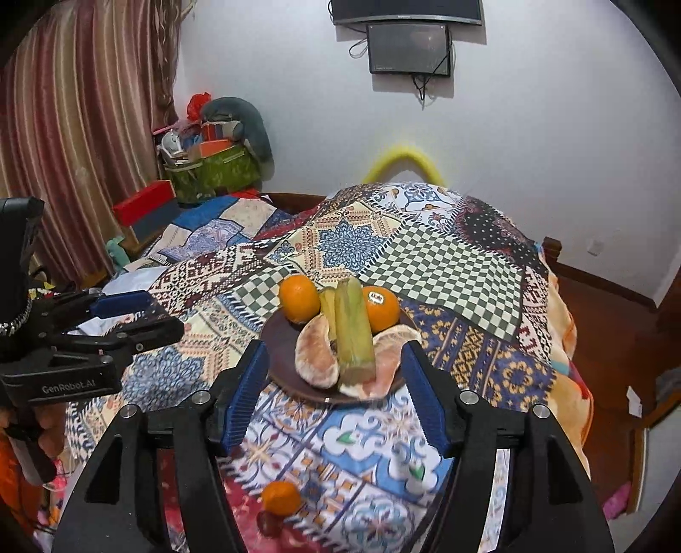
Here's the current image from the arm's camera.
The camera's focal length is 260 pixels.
The small tangerine at (x=281, y=497) and the sticker at (x=376, y=297) are 233 mm apart.
The z-distance from the camera to the sticker at (x=376, y=297) is 304 mm.
The distance between the lens and the dark brown plate at (x=281, y=357) is 292 mm.
The distance from the camera to point (x=549, y=191) comes out to 963 mm.
Of the small tangerine at (x=281, y=497) and point (x=376, y=248), the one nearer the lens is the small tangerine at (x=281, y=497).
Of the two, point (x=521, y=202) and point (x=373, y=58), the one nearest the camera is point (x=373, y=58).
